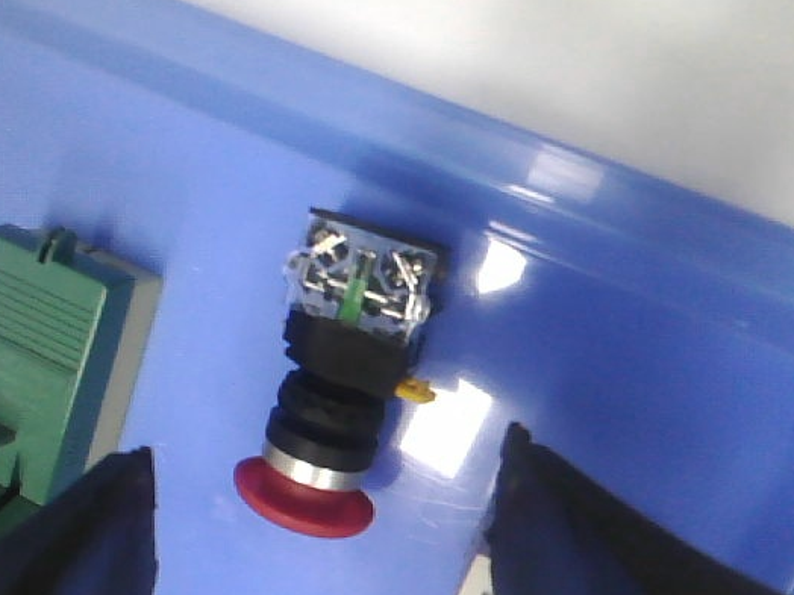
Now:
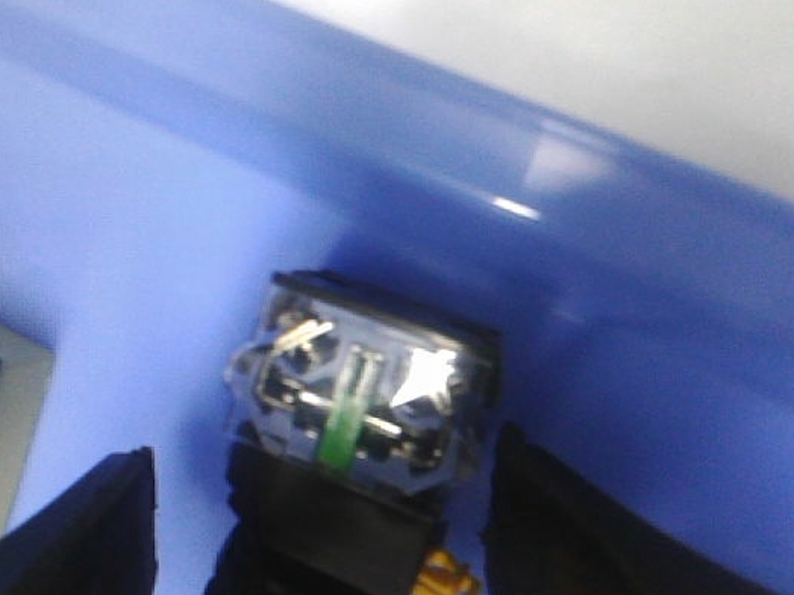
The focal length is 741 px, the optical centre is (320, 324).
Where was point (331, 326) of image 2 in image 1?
[344, 238]
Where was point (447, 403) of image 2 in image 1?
[413, 280]
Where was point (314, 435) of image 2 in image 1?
[336, 304]
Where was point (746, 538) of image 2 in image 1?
[603, 365]
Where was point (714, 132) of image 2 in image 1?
[575, 116]
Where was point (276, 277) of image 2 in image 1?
[312, 210]
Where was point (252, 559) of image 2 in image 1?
[301, 384]
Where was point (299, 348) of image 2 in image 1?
[326, 253]
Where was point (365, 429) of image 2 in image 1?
[366, 299]
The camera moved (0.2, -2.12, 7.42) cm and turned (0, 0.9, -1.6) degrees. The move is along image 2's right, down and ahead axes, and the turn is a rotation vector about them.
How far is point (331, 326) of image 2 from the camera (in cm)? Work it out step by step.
Same point in image 1: (344, 238)
Lens distortion: small
With the camera's turn undone = (344, 238) rotated by (0, -0.9, 1.6) degrees = (335, 239)
Parallax in y = 239 - 326 = -87 px
Pixels from centre = 239 - 324 = -85 px
Depth = (focal length · move down - pixels from centre · move ahead) / parallax = (741 · (-2.12) - (-85) · 7.42) / (-87) = (-1570.92 - (-630.7)) / (-87) = -940.22 / (-87) = 10.8 cm
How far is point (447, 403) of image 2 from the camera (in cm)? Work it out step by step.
Same point in image 1: (413, 280)
Lens distortion: small
With the camera's turn undone = (413, 280) rotated by (0, -0.9, 1.6) degrees = (402, 283)
Parallax in y = 283 - 403 = -120 px
Pixels from centre = 283 - 324 = -41 px
Depth = (focal length · move down - pixels from centre · move ahead) / parallax = (741 · (-2.12) - (-41) · 7.42) / (-120) = (-1570.92 - (-304.22)) / (-120) = -1266.7 / (-120) = 10.6 cm
